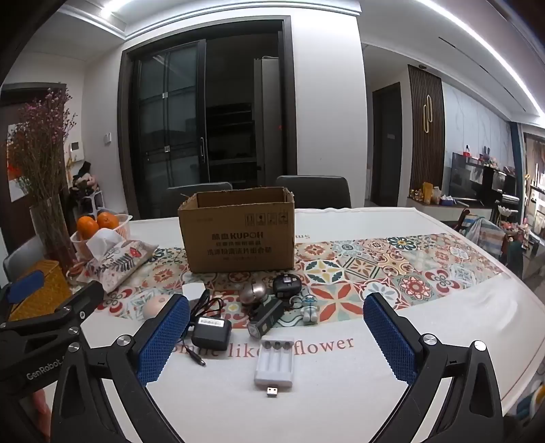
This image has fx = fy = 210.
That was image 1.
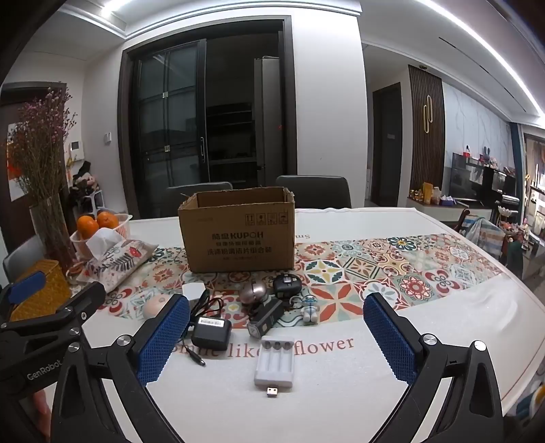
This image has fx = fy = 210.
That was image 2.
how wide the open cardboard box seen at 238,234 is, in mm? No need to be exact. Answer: 223 millimeters
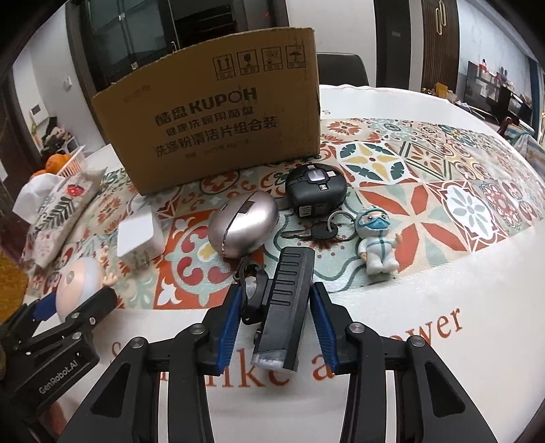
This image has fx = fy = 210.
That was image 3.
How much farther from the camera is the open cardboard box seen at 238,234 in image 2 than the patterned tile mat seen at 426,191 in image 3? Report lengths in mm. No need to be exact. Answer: 221 millimeters
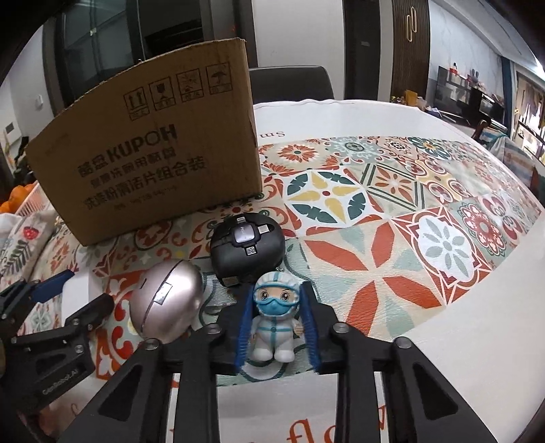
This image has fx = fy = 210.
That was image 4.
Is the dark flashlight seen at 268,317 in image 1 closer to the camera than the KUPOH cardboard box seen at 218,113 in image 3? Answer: no
